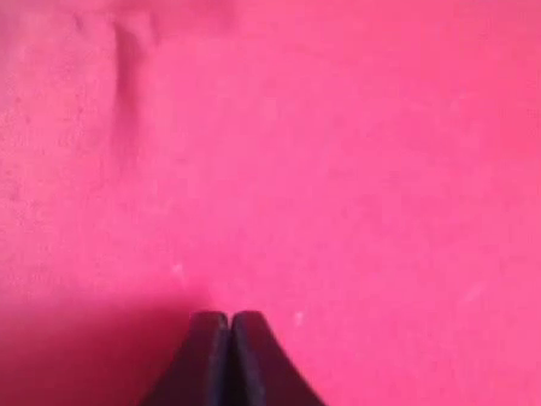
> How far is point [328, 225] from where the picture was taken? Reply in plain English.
From the lens, point [328, 225] is about 13.8 cm away.
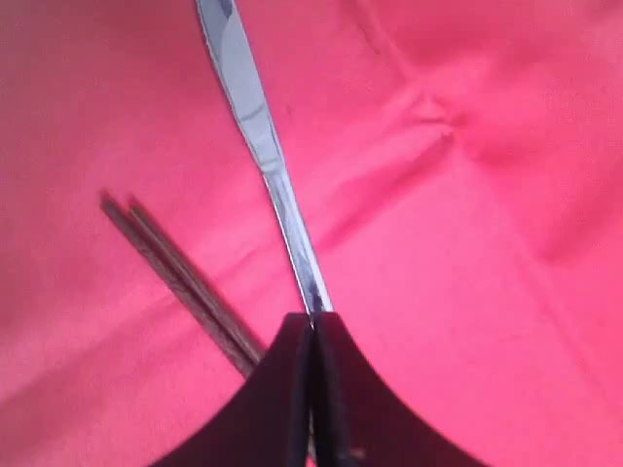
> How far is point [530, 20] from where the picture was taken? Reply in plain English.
From the lens, point [530, 20] is about 19.4 cm away.
